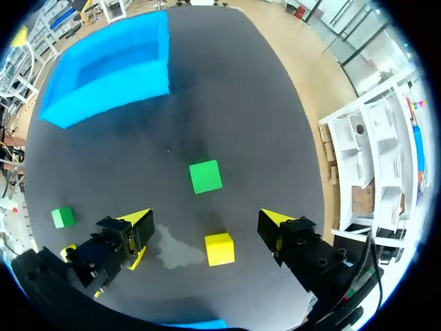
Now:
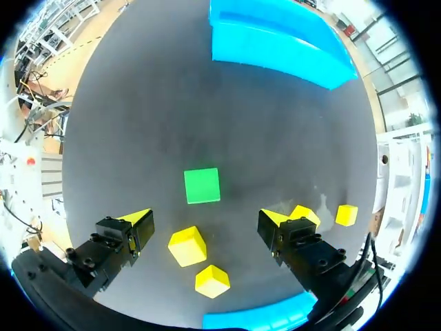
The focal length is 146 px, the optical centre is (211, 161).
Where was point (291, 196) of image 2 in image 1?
hidden
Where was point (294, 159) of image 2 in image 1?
[108, 197]
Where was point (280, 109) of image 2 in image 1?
[95, 155]
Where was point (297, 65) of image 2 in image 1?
[105, 103]
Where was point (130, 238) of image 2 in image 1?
on the gripper
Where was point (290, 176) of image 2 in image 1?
[108, 212]
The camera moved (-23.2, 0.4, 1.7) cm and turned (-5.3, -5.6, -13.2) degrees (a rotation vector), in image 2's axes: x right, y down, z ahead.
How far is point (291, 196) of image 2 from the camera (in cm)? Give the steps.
Same point in image 1: hidden, so can't triangulate
Depth ≈ 15.5 cm
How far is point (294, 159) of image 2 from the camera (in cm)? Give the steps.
Same point in image 1: (108, 197)
Lens distortion: too large to triangulate
Depth ≈ 15.7 cm
